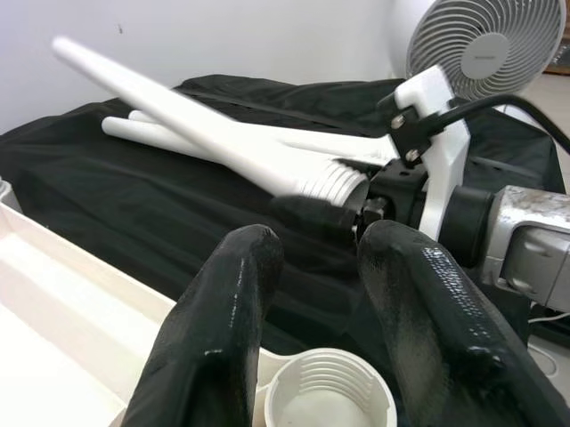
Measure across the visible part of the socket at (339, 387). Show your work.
True size ≈ 5.9 cm
Opposite edges: (266, 387), (387, 387)
Size in the image = 387 - 266 = 121 px
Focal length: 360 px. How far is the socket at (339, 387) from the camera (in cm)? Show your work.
Depth = focal length * true size / size in the image = 360 * 5.9 / 121 = 17.6 cm
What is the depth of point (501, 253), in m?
0.186
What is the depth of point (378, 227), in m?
0.090
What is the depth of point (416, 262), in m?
0.068
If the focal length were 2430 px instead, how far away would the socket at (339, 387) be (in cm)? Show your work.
Depth = focal length * true size / size in the image = 2430 * 5.9 / 121 = 118.5 cm
